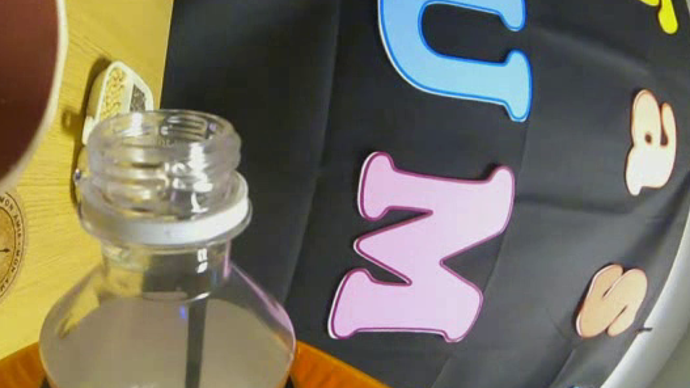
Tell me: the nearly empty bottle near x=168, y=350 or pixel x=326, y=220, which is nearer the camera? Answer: the nearly empty bottle near x=168, y=350
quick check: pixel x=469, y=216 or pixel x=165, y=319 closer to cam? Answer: pixel x=165, y=319
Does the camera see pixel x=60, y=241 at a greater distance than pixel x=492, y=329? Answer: no
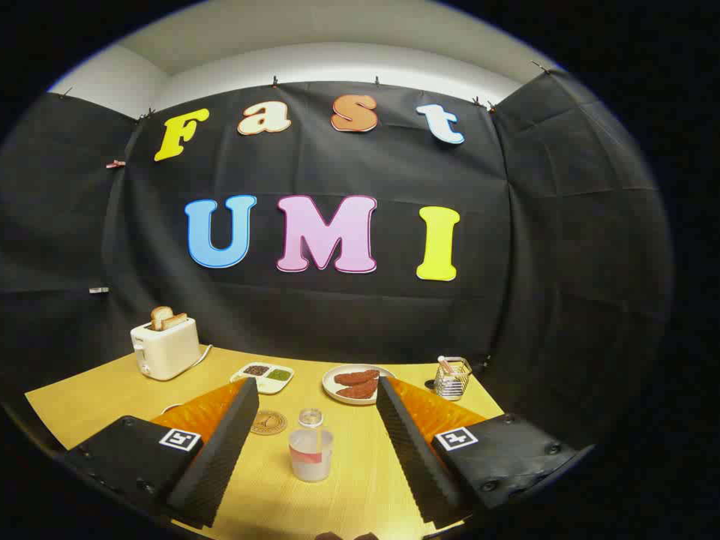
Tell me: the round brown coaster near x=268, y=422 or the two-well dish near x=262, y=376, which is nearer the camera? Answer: the round brown coaster
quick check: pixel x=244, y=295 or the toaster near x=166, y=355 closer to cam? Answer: the toaster near x=166, y=355
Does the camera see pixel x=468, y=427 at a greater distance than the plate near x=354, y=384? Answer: no
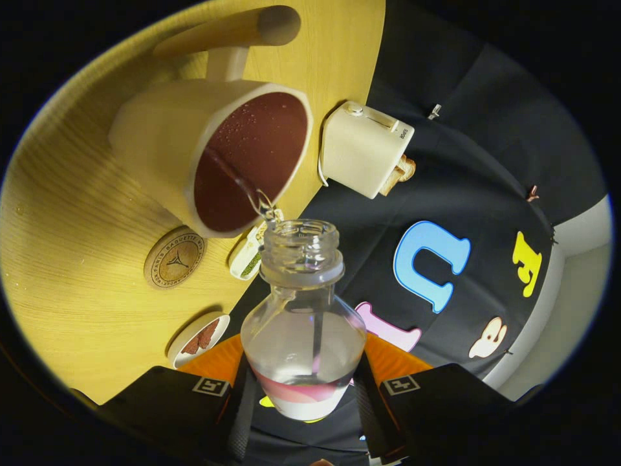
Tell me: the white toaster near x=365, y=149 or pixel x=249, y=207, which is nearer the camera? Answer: pixel x=249, y=207
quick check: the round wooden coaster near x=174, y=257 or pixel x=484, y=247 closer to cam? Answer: the round wooden coaster near x=174, y=257
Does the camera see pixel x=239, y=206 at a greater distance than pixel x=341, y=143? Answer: no
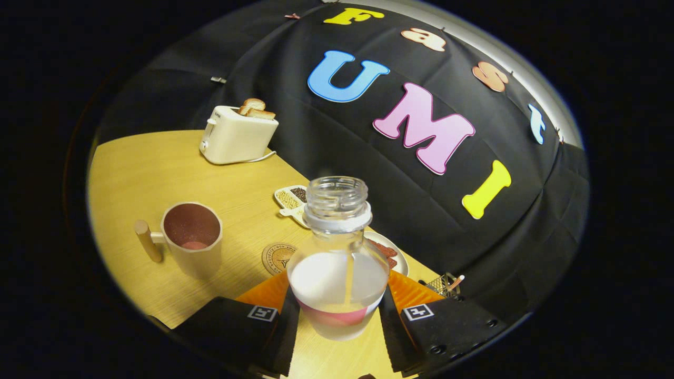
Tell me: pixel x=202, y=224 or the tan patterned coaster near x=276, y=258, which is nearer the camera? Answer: pixel x=202, y=224
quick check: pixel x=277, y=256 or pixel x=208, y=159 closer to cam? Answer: pixel x=277, y=256
